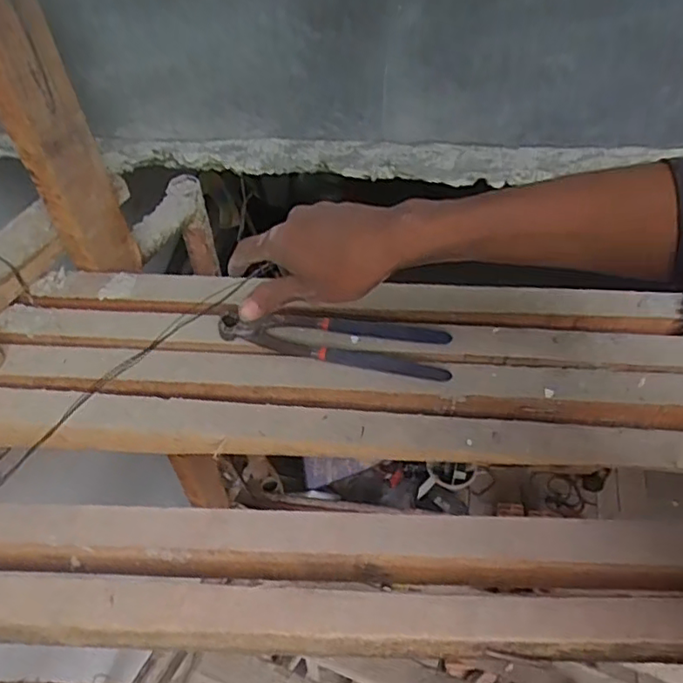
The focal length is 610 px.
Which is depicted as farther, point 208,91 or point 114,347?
point 208,91

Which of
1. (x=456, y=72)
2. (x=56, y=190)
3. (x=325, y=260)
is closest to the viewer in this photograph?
(x=325, y=260)

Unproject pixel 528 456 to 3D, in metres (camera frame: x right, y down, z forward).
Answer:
(0.169, 0.104, 0.553)

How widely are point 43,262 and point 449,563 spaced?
1.708 ft

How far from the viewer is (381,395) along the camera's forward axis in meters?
0.585

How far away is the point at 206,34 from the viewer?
0.707 metres

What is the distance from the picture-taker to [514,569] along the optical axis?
464 mm

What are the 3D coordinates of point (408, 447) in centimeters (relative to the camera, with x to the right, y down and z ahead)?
(6.0, 9.6, 55.3)

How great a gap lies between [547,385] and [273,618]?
1.074ft

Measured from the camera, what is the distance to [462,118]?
0.763 m

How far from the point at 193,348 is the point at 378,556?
275 mm

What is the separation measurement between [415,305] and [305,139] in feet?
1.014

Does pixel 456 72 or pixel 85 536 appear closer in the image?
pixel 85 536

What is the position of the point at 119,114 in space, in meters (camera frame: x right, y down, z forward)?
(-0.288, -0.295, 0.795)

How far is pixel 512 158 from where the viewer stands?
81.6cm

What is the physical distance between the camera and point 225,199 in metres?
2.507

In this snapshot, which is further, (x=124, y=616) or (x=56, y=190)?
(x=56, y=190)

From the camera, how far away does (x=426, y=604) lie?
1.378 ft

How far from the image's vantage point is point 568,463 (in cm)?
54.9

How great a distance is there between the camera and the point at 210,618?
0.419 m

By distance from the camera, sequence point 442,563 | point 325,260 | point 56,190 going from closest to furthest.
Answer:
point 325,260 < point 442,563 < point 56,190

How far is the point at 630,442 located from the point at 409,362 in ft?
0.691

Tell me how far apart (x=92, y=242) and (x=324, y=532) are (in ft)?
1.311
